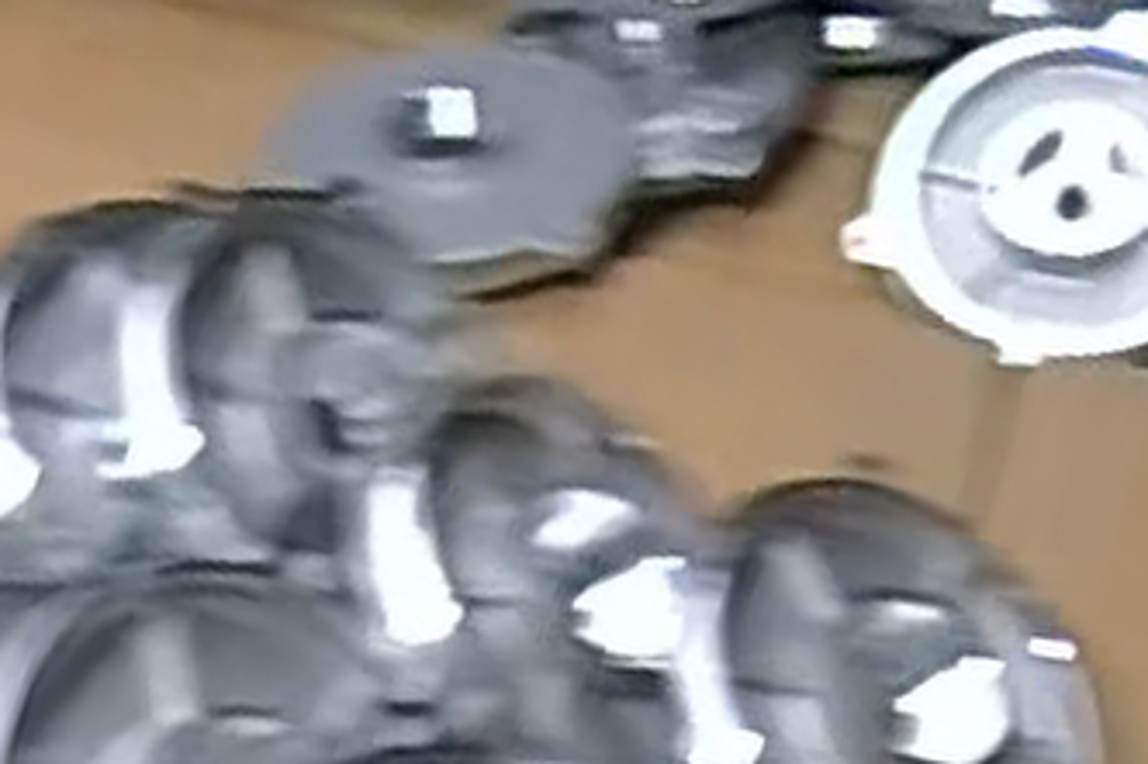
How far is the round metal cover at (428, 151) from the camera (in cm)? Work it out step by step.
Opposite edges: (258, 170), (642, 172)
Physical size ≈ 11.7 cm
Apparent size = √((642 − 258)² + (172 − 170)²) = 384 px
Focal length ≈ 2610 px
Distance from the camera = focal length × physical size ÷ apparent size = 2610 × 11.7 ÷ 384 = 79.5 cm
